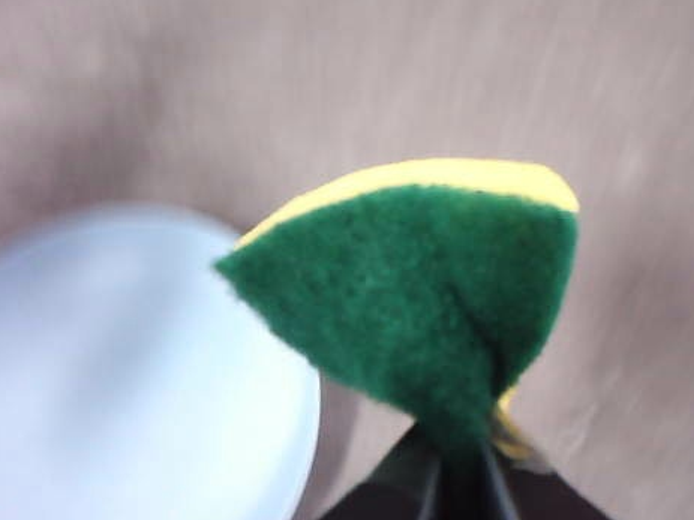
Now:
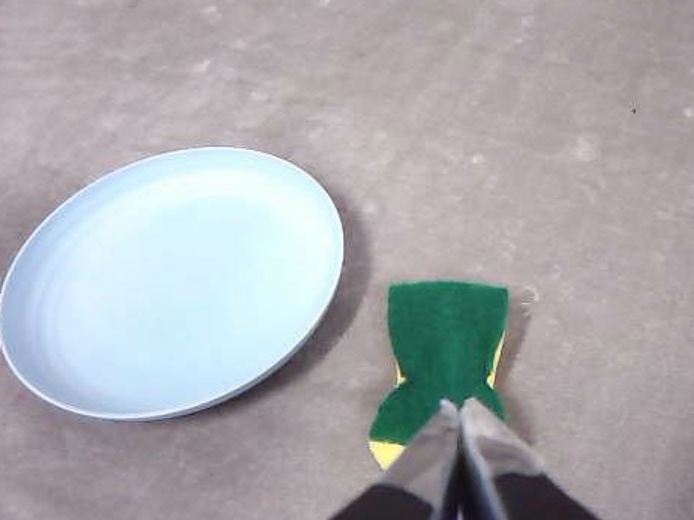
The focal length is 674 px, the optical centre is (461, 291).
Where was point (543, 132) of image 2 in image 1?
[579, 134]
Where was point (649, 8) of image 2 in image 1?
out of view
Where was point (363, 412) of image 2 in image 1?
out of view
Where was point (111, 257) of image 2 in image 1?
[8, 384]
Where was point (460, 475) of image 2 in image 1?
on the gripper
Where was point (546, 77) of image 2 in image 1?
[575, 39]
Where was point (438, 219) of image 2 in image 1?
hidden
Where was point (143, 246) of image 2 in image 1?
[48, 363]
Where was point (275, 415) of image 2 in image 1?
out of view
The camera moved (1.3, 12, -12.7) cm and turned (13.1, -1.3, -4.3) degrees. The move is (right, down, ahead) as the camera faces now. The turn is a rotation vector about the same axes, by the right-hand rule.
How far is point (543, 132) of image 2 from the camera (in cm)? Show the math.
In image 1: (579, 134)
Lens distortion: small
With the camera's turn undone = (579, 134) rotated by (-13.1, 1.3, 4.3) degrees = (597, 300)
Shift in y = 300 - 132 = 168 px
Pixels from centre = 300 - 291 = 9 px
Depth = (focal length × move down - pixels from centre × move ahead) / shift = (674 × 12 - 9 × (-12.7)) / 168 = (8088 - (-114.3)) / 168 = 8202.3 / 168 = 48.8 cm
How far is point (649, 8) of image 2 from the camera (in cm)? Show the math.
In image 1: out of view, so can't triangulate
Estimated depth ≈ 56.5 cm
